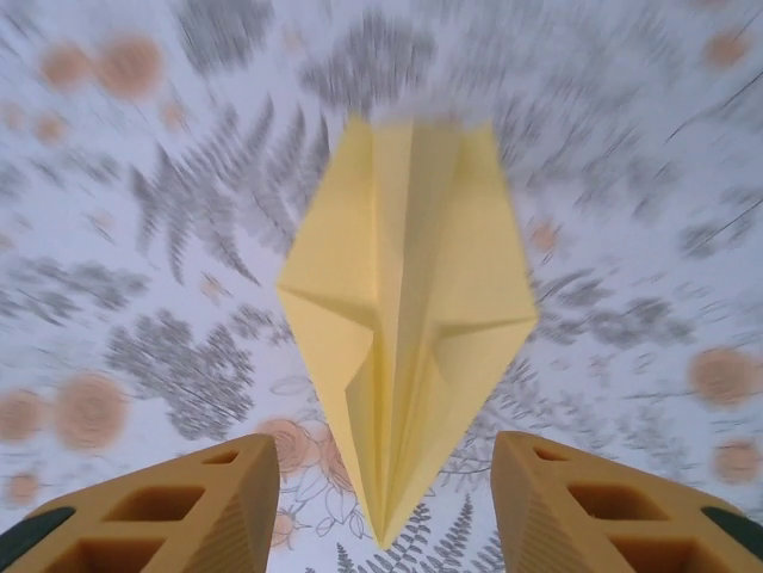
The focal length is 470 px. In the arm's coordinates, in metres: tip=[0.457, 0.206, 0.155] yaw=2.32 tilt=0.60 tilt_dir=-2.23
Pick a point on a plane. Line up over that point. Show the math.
Plane: at (404, 310)
Where the gripper would land: (415, 394)
Offset right in the image ≈ -0.003 m
Offset up in the image ≈ 0.037 m
Image right, in the arm's axes = (cos(yaw), sin(yaw)) = (cos(2.32), sin(2.32)) = (-0.681, 0.732)
Image up, in the arm's axes = (-sin(yaw), cos(yaw)) = (-0.732, -0.681)
Move = offset right · image right + offset up · image up = -0.003 · (-0.681, 0.732) + 0.037 · (-0.732, -0.681) = (-0.025, -0.027) m
Goal = tip + move = (0.457, 0.206) + (-0.025, -0.027) = (0.432, 0.179) m
Length of the move = √((-0.025)² + (-0.027)²) = 0.037 m
Lined up to begin with (within 0.02 m)? 0.037 ≥ 0.02, so no
